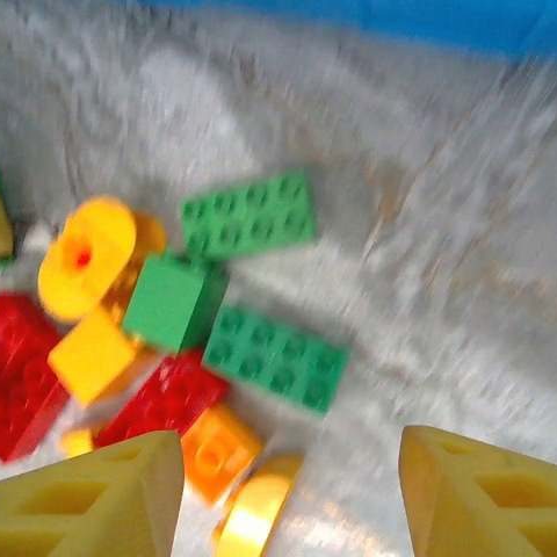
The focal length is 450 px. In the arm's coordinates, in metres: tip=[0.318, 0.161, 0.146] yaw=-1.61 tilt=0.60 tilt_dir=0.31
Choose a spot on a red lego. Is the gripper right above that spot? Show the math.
Red lego: pixel (181, 388)
Where the gripper would land: (353, 382)
Error right in the picture ≈ -0.078 m
Error up in the picture ≈ -0.001 m
Picture right, in the arm's axes = (cos(yaw), sin(yaw)) = (cos(-1.61), sin(-1.61)) = (-0.039, -0.999)
Picture up, in the arm's axes = (-sin(yaw), cos(yaw)) = (0.999, -0.039)
Move = error right × picture right + error up × picture up = -0.078 × (-0.039, -0.999) + (-0.001) × (0.999, -0.039) = (0.002, 0.078) m
Goal = tip + move = (0.318, 0.161) + (0.002, 0.078) = (0.320, 0.239) m
Distance to move = √(0.002² + 0.078²) = 0.078 m
Lined up (within 0.02 m)? 0.078 ≥ 0.02, so no
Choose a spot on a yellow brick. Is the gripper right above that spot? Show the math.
Yellow brick: pixel (219, 446)
Where the gripper would land: (353, 382)
Error right in the picture ≈ -0.060 m
Error up in the picture ≈ -0.027 m
Picture right, in the arm's axes = (cos(yaw), sin(yaw)) = (cos(-1.61), sin(-1.61)) = (-0.039, -0.999)
Picture up, in the arm's axes = (-sin(yaw), cos(yaw)) = (0.999, -0.039)
Move = error right × picture right + error up × picture up = -0.060 × (-0.039, -0.999) + (-0.027) × (0.999, -0.039) = (-0.025, 0.061) m
Goal = tip + move = (0.318, 0.161) + (-0.025, 0.061) = (0.293, 0.222) m
Distance to move = √((-0.025)² + 0.061²) = 0.066 m
Lined up (within 0.02 m)? 0.066 ≥ 0.02, so no
